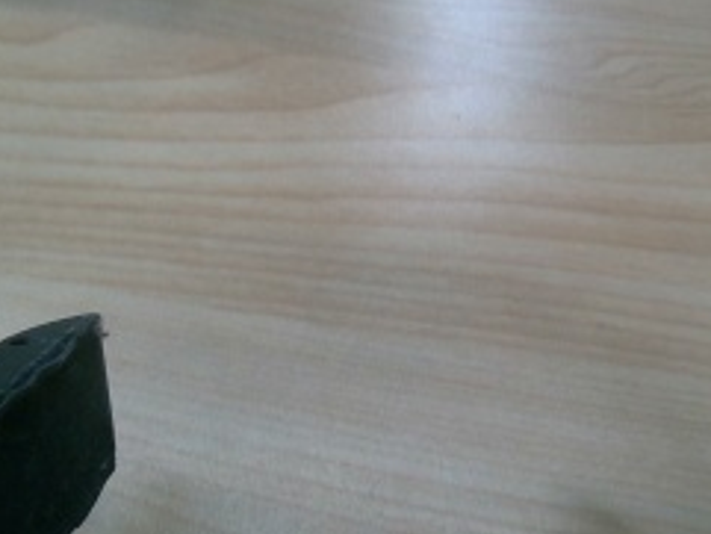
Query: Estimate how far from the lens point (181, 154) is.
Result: approx. 15.9 centimeters
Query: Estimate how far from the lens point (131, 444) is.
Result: approx. 11.4 centimeters
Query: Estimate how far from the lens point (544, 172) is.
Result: approx. 16.2 centimeters
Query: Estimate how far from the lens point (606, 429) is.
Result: approx. 12.0 centimeters
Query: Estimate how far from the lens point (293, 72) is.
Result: approx. 18.1 centimeters
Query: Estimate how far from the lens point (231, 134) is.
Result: approx. 16.4 centimeters
